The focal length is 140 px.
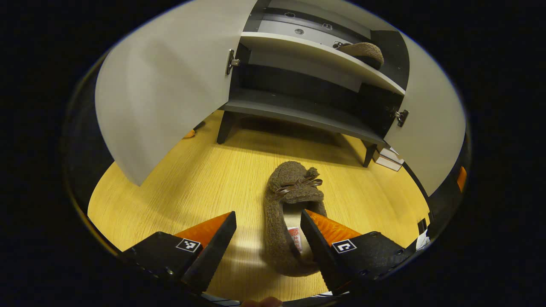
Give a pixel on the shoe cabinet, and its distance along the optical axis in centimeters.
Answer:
[298,108], 35.5 centimeters

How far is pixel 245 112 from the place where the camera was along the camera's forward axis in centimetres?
28.8

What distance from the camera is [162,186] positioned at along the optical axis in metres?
0.209

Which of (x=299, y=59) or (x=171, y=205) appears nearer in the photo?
(x=171, y=205)

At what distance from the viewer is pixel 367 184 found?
339mm

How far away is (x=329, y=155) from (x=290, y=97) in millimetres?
289

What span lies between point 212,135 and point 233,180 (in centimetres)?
20.1

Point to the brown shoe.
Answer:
(290, 213)

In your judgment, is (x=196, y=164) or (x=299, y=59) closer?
(x=196, y=164)

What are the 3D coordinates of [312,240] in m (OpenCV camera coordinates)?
(0.037, 0.089, 0.099)

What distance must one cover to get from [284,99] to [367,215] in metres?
0.456

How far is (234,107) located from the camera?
28.0cm

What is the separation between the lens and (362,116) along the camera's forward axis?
0.455 meters

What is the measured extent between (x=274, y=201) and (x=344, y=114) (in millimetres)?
460

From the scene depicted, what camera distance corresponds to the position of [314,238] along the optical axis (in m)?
0.095

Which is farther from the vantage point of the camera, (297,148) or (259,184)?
(297,148)

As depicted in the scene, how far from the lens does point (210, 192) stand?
0.768 ft

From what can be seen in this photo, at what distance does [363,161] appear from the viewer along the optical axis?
0.444 m

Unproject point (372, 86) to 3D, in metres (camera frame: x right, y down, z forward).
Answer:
(0.405, -0.316, 0.371)
